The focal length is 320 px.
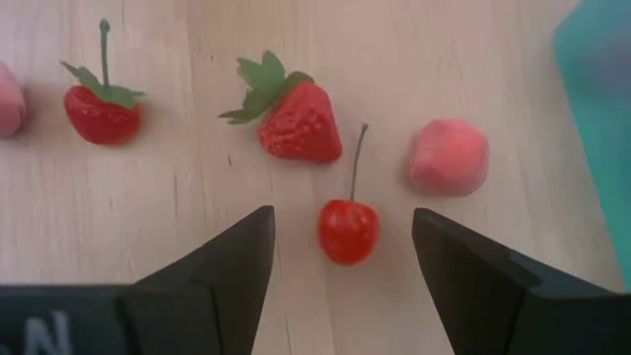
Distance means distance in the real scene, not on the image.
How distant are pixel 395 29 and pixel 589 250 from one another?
132 millimetres

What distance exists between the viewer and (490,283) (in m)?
0.067

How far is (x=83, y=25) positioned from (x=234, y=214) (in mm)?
109

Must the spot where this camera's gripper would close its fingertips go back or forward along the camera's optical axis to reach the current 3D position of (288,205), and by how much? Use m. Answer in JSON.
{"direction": "forward", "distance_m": 0.028}

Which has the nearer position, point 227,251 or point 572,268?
point 227,251

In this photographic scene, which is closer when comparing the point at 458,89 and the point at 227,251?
the point at 227,251

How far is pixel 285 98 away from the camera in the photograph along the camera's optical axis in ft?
0.381

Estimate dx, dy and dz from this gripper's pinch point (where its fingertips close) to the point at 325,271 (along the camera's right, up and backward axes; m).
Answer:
(-0.006, -0.021, -0.025)

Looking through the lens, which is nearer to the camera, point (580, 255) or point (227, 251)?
point (227, 251)

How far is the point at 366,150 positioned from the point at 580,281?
91 mm

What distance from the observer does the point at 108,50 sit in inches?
5.55

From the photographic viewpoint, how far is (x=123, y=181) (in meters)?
0.135

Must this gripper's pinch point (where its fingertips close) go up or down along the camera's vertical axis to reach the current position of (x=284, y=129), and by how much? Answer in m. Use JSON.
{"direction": "up", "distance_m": 0.035}

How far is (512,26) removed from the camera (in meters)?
0.150

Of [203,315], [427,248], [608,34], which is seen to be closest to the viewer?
[203,315]

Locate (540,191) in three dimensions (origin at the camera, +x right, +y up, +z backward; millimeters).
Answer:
(102, -7, -143)

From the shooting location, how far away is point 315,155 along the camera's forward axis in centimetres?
12.5

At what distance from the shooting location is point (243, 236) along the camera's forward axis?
0.273 ft

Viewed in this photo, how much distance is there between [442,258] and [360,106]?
7.9cm

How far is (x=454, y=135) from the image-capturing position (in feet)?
0.395

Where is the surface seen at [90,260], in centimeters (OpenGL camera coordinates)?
(-9.3, -3.5, -13.0)

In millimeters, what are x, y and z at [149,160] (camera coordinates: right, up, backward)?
(-71, 7, -136)

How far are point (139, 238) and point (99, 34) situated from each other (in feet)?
0.304

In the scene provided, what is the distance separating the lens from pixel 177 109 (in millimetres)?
140

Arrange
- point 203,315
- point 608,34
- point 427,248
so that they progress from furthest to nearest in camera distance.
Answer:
point 608,34, point 427,248, point 203,315

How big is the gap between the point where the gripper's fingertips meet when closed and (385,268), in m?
0.039

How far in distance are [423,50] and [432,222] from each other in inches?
3.59
